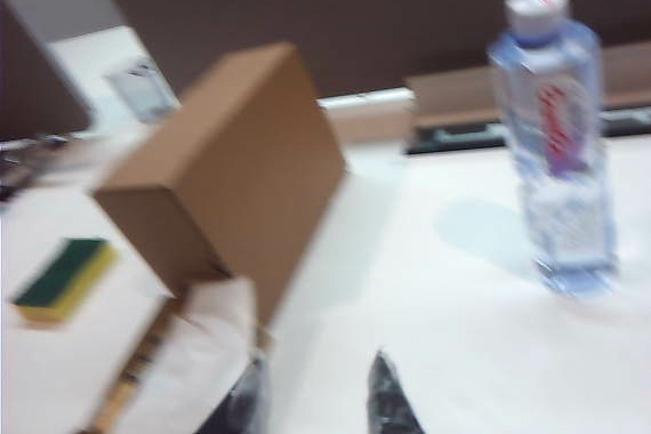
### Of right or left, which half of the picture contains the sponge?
left

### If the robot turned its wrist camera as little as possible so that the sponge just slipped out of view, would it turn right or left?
right

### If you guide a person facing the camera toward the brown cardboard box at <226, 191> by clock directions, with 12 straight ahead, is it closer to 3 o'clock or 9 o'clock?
3 o'clock

